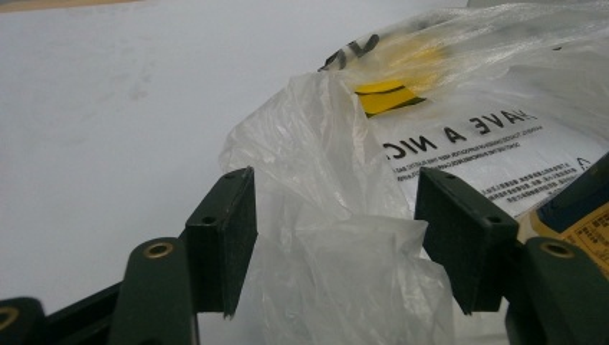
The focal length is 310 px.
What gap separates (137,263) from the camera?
61 mm

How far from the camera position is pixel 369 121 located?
0.751ft

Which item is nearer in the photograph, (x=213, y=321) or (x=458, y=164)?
(x=213, y=321)

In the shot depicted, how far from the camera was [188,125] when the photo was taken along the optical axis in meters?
0.214

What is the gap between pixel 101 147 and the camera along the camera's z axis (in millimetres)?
196

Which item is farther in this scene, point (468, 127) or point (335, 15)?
point (335, 15)

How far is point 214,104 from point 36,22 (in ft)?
0.723

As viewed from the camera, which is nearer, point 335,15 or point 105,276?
point 105,276

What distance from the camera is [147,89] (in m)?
0.238

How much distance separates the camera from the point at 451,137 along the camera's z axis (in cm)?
22.4

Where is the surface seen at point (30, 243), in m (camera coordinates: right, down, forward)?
(-0.134, 0.035, 0.151)

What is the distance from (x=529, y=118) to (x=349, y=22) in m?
0.202

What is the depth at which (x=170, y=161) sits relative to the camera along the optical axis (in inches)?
7.54

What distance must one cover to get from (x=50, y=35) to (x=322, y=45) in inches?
9.80

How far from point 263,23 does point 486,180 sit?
0.259 meters

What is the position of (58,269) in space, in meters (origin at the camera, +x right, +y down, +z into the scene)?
(-0.114, 0.045, 0.143)

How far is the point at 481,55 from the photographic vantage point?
0.197 m

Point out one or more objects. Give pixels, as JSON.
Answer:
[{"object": "plastic bag", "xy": [338, 237]}]
